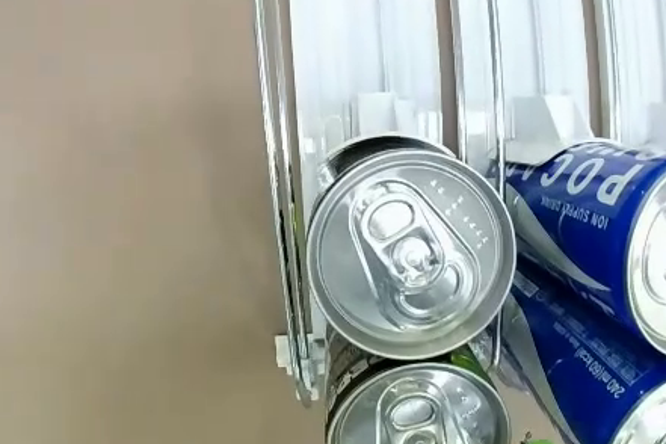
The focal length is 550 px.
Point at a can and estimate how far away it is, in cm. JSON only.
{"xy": [410, 230], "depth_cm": 13.0}
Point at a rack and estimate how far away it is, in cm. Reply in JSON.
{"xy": [443, 38], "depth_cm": 22.3}
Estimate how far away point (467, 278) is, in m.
0.132
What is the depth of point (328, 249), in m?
0.131
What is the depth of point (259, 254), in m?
0.261
